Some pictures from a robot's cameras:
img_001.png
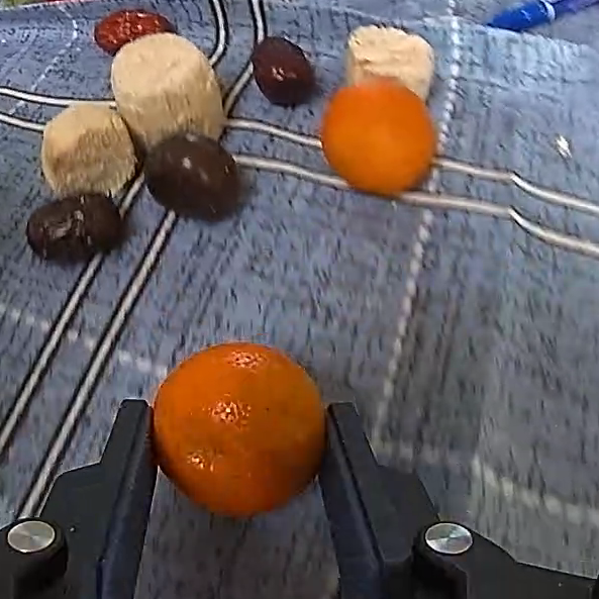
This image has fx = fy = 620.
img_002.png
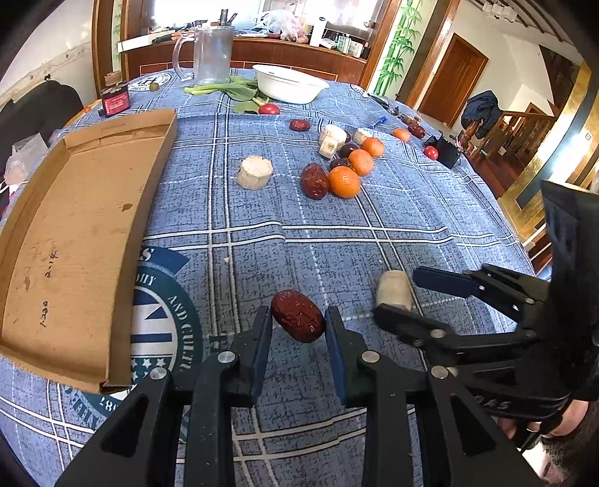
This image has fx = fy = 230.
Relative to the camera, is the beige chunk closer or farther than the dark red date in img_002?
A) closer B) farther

B)

